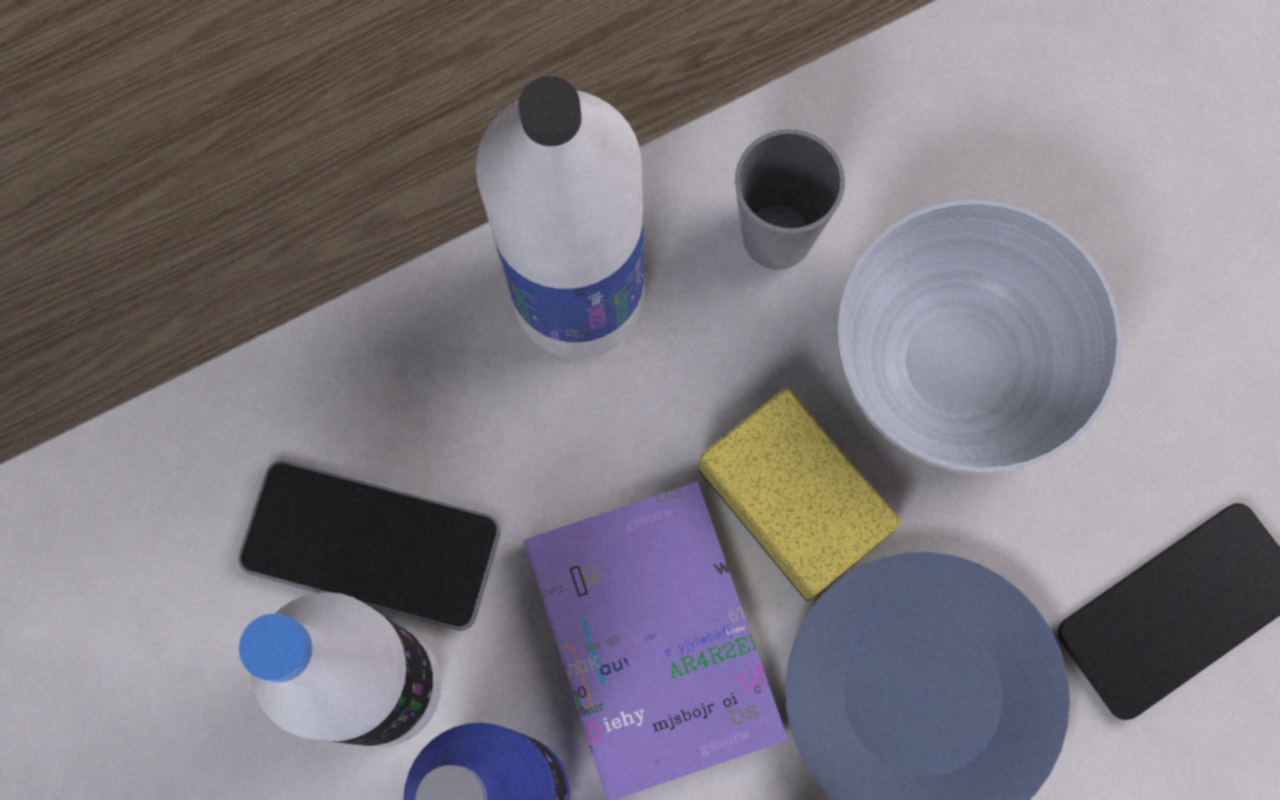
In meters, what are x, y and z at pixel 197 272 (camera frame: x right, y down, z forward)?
(-0.541, -0.156, 1.970)

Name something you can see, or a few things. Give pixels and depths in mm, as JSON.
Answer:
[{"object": "book", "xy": [654, 641], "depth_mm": 1008}, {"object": "cup", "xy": [786, 195], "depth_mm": 1075}]

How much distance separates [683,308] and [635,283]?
97mm

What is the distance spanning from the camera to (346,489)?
104.3 centimetres

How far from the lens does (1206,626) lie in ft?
3.337

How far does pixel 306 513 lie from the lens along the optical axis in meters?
1.039

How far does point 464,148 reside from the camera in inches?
78.91

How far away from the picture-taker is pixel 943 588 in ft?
3.348

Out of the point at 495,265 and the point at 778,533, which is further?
the point at 495,265

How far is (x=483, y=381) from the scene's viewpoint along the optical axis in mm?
1067

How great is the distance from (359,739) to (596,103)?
1.211ft

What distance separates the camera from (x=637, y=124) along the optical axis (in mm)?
2010

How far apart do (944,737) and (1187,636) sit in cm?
16.7

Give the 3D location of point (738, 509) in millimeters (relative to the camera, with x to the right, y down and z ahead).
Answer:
(62, 69, 1016)

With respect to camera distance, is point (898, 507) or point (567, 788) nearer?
point (567, 788)

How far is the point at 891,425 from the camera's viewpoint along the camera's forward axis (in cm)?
102.8

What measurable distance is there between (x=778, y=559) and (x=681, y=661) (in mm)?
88
